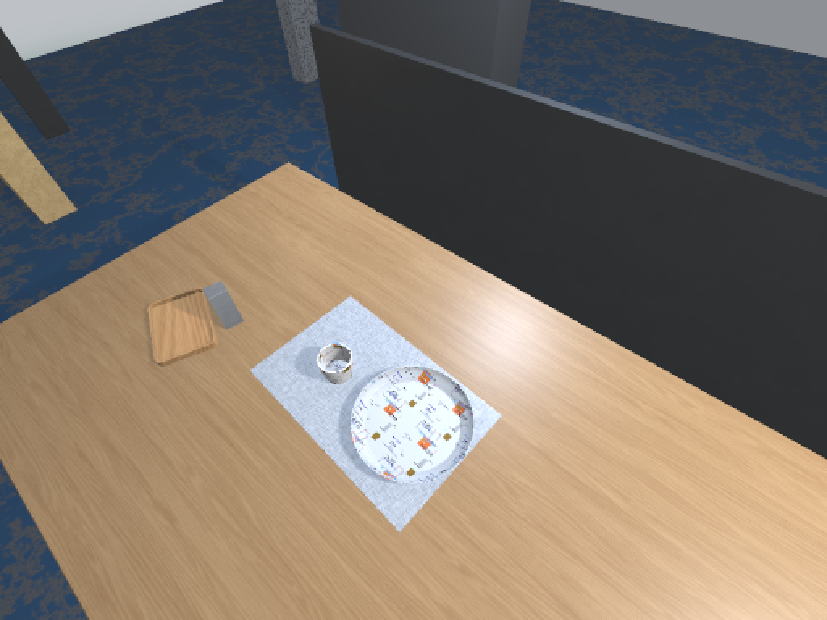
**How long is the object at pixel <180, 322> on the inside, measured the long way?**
~144 millimetres

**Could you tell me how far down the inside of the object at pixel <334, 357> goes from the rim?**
~42 millimetres

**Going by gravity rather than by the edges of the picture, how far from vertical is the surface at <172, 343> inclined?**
~90 degrees

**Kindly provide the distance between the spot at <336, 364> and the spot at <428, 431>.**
~196 millimetres

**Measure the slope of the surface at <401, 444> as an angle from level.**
~0 degrees

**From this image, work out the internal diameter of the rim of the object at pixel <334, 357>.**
~51 millimetres

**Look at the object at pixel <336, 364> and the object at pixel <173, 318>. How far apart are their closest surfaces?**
~206 millimetres

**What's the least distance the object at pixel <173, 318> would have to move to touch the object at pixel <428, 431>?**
~289 millimetres

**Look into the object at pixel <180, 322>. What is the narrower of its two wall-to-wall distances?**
~97 millimetres

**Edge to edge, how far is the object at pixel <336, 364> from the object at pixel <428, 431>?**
~37 millimetres

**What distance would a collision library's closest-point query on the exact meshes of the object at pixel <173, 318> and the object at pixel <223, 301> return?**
~14 millimetres

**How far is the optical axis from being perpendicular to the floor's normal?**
~51 degrees

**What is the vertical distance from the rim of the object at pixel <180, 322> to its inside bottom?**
~10 millimetres

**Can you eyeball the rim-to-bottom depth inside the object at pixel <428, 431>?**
~17 millimetres

